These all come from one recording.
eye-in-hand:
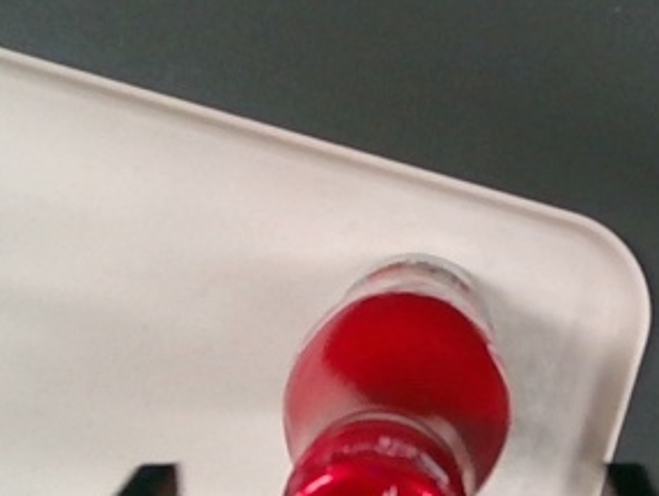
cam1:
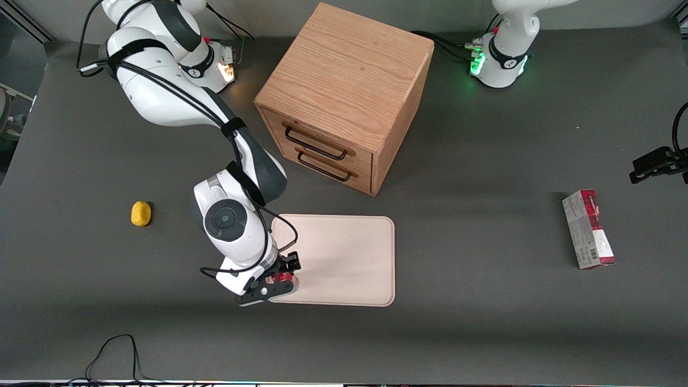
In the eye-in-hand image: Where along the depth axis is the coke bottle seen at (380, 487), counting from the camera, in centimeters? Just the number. 16
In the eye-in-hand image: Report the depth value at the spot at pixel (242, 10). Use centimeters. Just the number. 30
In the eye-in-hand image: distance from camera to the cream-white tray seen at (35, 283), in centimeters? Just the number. 31
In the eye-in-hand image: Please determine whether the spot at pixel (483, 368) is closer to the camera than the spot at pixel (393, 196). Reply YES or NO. YES
